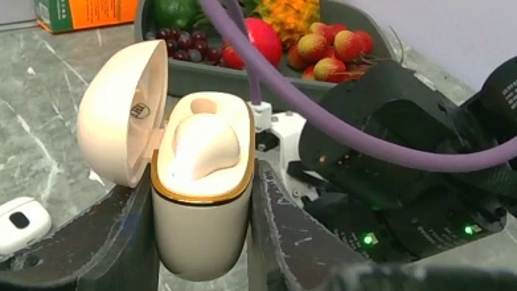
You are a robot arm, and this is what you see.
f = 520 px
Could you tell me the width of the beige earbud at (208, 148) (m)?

I'd put it at 0.015 m.

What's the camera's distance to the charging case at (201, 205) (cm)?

I'd estimate 10.5 cm.

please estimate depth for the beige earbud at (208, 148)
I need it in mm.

109 mm, roughly.

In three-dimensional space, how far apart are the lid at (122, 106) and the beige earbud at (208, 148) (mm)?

Best guess: 20 mm.

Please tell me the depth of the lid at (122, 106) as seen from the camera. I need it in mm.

About 105 mm from the camera.

